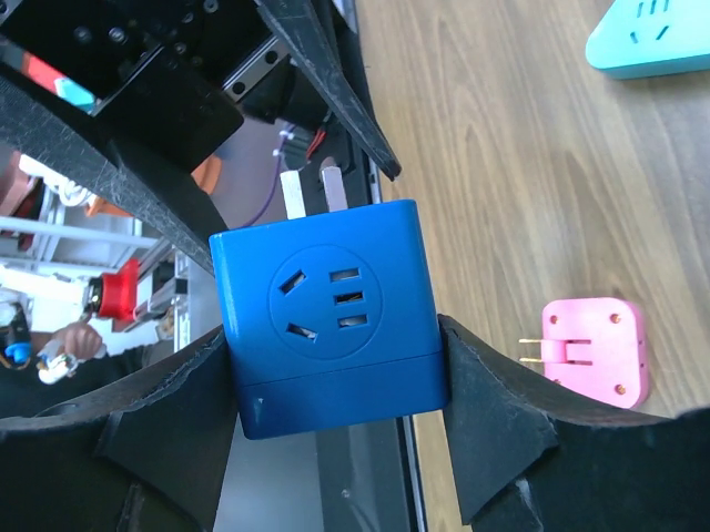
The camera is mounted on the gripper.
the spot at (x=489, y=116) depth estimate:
346mm
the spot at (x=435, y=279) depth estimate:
373mm
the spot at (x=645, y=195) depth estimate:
257mm
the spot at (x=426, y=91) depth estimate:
403mm
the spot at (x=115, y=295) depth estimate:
819mm
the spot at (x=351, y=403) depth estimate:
121mm
